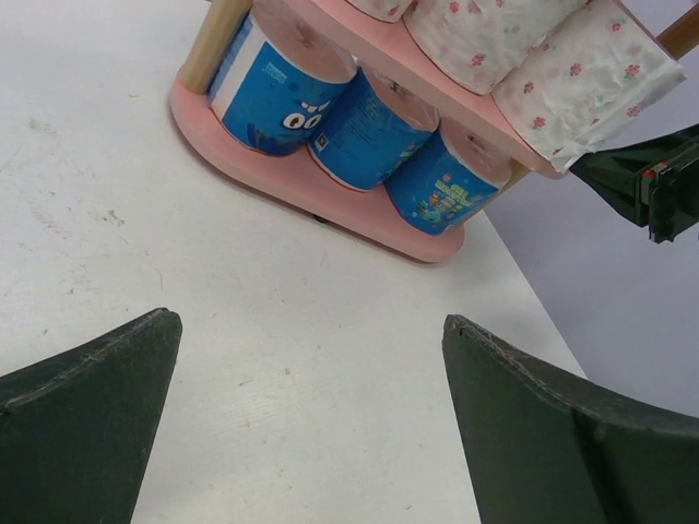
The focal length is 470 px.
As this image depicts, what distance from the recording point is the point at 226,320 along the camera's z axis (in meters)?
0.378

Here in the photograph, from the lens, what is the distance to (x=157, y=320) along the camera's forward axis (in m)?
0.129

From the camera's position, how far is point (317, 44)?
42.5 centimetres

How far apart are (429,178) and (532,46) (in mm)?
166

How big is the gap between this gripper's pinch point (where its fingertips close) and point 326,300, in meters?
0.309

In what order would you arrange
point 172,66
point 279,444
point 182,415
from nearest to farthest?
point 182,415, point 279,444, point 172,66

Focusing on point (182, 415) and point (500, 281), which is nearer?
point (182, 415)

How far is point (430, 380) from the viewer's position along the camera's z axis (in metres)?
0.487

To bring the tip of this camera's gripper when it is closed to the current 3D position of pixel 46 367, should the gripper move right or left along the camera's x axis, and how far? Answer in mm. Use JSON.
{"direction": "left", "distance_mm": 48}

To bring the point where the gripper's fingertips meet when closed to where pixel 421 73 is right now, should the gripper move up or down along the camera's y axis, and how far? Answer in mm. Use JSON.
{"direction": "up", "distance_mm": 168}

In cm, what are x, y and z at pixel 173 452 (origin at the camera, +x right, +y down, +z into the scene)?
(-11.6, 12.5, 30.0)

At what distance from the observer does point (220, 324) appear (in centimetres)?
37.2

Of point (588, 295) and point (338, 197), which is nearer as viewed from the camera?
point (338, 197)

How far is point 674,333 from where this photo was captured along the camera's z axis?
0.651 meters

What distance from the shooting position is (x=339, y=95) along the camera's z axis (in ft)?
1.478

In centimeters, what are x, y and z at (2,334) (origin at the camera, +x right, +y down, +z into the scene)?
(-21.3, 4.4, 27.6)

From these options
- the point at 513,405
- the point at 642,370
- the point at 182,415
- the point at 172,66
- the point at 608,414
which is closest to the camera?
the point at 608,414

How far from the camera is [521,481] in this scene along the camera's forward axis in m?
0.091

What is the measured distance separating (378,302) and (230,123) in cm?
23.3

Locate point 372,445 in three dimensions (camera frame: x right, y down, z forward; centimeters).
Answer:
(1.9, 15.6, 39.9)

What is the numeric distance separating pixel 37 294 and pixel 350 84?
328mm

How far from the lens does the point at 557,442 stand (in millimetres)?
77

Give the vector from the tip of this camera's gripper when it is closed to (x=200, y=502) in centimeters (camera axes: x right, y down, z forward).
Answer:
(-8.3, 13.5, 14.6)

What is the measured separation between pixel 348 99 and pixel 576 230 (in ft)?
1.443

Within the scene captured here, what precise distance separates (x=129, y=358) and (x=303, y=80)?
0.347 meters

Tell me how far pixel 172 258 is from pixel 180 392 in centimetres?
11.1

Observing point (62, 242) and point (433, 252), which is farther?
point (433, 252)
